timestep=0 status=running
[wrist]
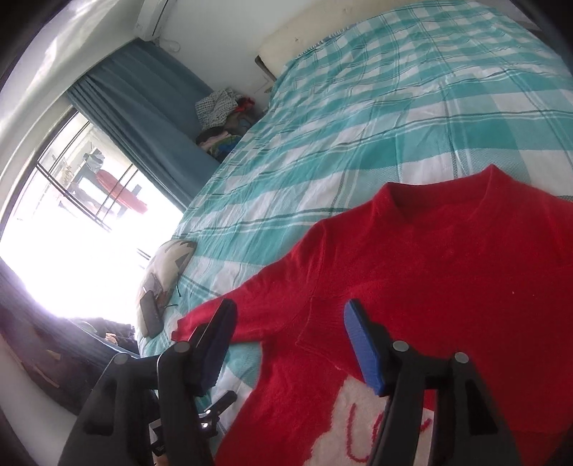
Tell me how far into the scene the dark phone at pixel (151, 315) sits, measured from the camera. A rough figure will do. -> About 61 centimetres.
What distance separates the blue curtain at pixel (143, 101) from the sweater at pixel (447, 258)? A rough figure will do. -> About 246 centimetres.
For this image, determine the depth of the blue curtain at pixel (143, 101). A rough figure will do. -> About 144 centimetres.
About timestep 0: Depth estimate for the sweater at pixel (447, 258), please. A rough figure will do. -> About 16 centimetres.
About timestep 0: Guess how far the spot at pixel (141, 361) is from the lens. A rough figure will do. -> About 7 centimetres.
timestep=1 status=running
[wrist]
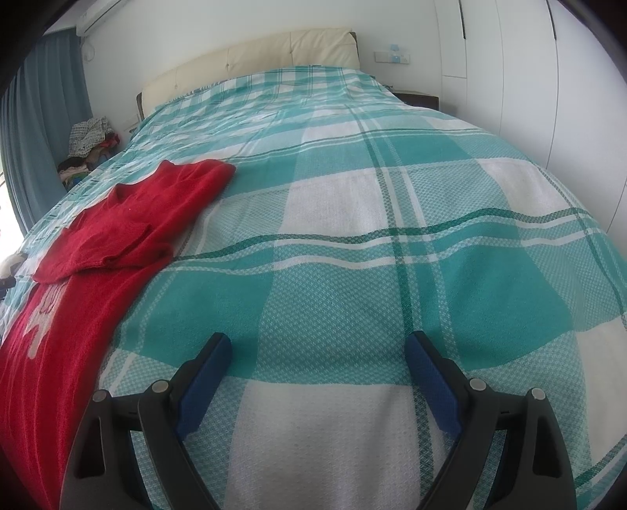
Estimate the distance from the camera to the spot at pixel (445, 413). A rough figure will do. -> About 6 centimetres.
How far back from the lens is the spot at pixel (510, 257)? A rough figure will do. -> About 11 centimetres.
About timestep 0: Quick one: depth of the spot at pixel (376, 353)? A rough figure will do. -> About 7 centimetres.
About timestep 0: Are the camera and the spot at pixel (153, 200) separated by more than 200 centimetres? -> Yes.
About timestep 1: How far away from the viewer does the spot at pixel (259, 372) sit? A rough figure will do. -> About 10 centimetres.
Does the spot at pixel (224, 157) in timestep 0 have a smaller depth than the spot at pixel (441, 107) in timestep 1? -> No.
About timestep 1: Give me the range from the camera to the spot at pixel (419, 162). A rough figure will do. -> About 19 centimetres.
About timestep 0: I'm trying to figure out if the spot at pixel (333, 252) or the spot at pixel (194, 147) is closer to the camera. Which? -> The spot at pixel (333, 252).
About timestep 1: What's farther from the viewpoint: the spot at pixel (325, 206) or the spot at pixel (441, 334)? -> The spot at pixel (325, 206).
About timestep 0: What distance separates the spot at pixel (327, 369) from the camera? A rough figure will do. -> About 19 centimetres.
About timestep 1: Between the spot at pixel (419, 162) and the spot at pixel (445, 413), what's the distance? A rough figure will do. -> About 20 centimetres.
